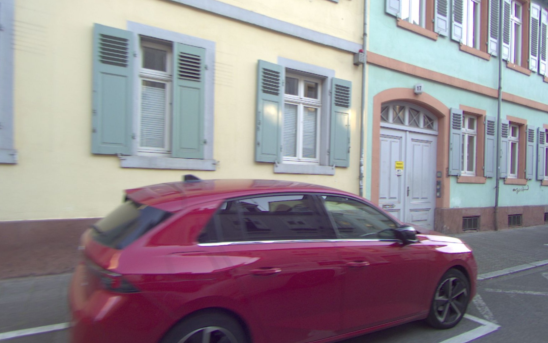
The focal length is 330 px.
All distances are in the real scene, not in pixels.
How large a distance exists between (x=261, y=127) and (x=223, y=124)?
74cm

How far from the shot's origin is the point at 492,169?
10.3 meters

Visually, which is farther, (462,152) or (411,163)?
(462,152)

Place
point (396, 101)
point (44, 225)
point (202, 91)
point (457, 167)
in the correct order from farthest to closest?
point (457, 167) > point (396, 101) > point (202, 91) > point (44, 225)

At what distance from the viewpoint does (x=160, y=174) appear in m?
5.26

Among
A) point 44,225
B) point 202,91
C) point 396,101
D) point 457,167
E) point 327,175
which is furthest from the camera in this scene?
point 457,167

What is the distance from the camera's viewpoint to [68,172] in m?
4.64

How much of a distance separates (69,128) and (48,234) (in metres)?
1.41

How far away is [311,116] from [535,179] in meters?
9.85

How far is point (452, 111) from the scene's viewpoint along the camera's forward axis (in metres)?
9.15

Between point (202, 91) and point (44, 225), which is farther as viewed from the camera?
point (202, 91)

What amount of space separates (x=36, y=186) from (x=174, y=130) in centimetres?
198

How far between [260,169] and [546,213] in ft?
40.6

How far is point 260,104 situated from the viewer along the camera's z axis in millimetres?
6067

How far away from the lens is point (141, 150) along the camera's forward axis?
5.31 m

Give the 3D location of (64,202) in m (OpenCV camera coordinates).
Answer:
(-2.90, 0.42, 4.61)

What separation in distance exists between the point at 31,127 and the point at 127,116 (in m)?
1.19

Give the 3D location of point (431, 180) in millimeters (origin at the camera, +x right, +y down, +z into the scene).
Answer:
(4382, 253, 9150)

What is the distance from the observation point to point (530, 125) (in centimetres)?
1154

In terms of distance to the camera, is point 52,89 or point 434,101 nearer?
point 52,89

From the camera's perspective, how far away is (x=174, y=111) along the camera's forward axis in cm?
536

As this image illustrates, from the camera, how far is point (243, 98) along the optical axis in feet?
19.7

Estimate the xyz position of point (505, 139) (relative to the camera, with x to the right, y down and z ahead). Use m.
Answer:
(7.77, -1.02, 11.10)
